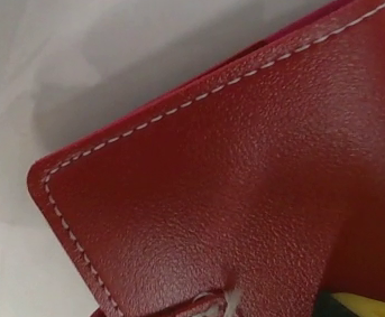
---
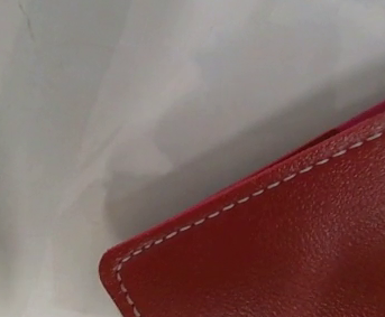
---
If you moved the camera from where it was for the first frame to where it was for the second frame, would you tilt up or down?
up
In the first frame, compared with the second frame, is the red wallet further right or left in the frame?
left
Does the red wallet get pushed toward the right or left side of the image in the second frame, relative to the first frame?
right
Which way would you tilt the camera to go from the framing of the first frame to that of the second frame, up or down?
up
